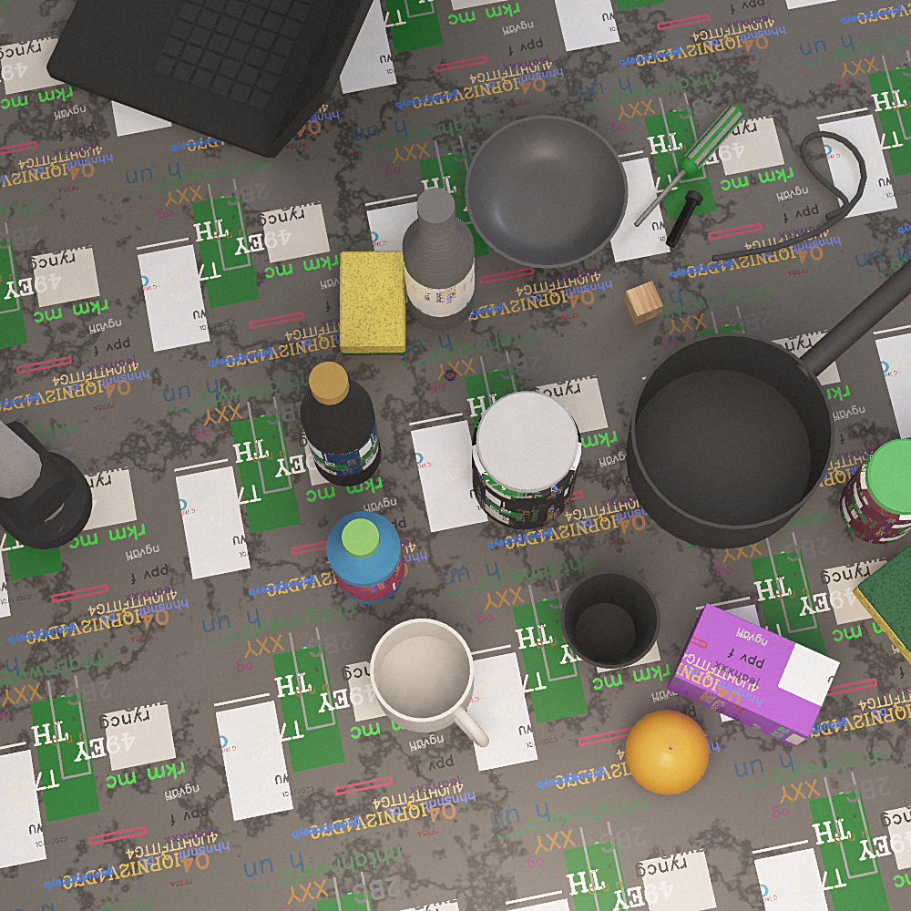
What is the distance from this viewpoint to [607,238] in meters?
1.783

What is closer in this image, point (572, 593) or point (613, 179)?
point (572, 593)

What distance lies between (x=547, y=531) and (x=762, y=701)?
24.7 cm

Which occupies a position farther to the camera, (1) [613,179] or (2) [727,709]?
(1) [613,179]

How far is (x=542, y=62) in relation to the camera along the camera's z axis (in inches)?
73.38

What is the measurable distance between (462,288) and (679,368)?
0.205m

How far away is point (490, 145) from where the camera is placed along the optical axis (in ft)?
5.938

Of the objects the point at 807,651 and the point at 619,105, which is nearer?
the point at 807,651

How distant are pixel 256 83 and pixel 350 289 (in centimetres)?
22.5

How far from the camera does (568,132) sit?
1.819 metres

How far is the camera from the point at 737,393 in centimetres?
178.0

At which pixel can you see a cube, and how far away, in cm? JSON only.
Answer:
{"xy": [643, 302], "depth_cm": 177.9}

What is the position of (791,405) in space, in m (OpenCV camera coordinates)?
(0.297, -0.044, 1.777)

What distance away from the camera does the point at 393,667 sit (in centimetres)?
172.4

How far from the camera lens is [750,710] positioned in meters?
1.638

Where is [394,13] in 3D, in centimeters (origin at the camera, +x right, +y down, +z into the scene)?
(-5.7, -41.3, 187.8)

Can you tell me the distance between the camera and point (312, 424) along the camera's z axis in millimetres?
1620

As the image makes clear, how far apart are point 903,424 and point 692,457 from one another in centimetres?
19.0
